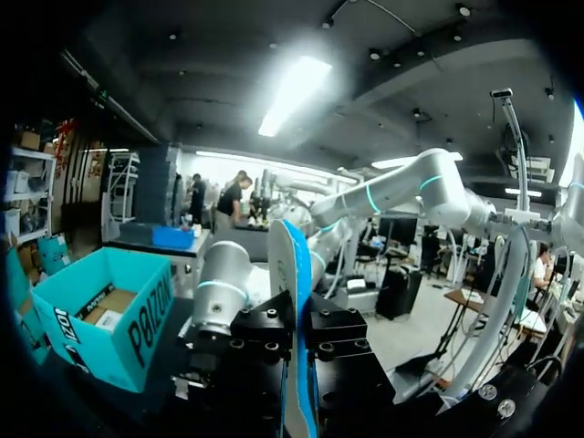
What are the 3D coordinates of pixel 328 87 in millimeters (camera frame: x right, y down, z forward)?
(425, -1865, 2107)

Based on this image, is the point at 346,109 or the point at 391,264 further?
the point at 346,109

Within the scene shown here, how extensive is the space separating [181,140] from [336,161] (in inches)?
156.98

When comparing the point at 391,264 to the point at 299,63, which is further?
the point at 391,264

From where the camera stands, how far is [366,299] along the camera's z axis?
188.5 cm

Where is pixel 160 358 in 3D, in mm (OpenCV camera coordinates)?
(-306, 297, 267)

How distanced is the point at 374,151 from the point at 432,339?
3918 mm

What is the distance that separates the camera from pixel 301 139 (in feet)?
11.88

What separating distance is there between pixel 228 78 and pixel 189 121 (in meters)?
2.06

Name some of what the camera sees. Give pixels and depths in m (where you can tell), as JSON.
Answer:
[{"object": "teal shoebox", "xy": [100, 310]}, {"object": "insole", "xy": [297, 292], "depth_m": 0.101}]

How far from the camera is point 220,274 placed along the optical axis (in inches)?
13.66

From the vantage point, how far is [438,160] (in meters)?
0.34

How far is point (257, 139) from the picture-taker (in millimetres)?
4324

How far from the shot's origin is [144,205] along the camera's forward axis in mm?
1318

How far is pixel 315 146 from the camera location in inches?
176.88

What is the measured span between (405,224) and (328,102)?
206.7 cm

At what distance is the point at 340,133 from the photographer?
355.4 cm

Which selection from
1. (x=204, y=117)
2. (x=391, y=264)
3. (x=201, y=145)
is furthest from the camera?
(x=201, y=145)
